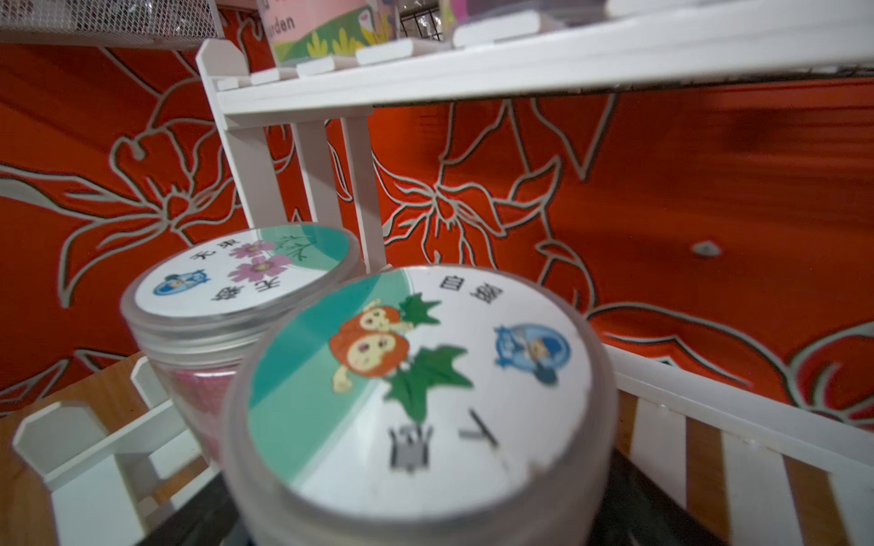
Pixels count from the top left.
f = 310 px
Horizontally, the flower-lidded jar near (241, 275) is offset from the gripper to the left.
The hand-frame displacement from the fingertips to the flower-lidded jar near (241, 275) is 2.7 inches to the left, 1.4 inches up and 1.4 inches forward.
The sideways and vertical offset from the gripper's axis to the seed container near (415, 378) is 0.1 inches to the left and 1.5 inches up.
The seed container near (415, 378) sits 2.6 inches from the camera.
